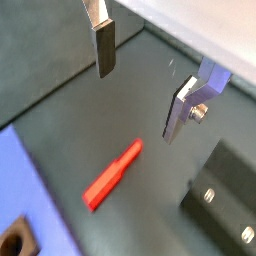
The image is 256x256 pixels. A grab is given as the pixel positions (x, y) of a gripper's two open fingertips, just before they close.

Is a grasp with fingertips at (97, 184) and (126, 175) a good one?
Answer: No

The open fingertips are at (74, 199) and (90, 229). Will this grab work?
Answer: No

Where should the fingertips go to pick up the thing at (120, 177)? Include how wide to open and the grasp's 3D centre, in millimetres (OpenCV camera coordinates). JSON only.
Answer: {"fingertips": [[108, 163], [125, 186]], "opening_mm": 39, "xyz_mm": [-12, 50, 230]}

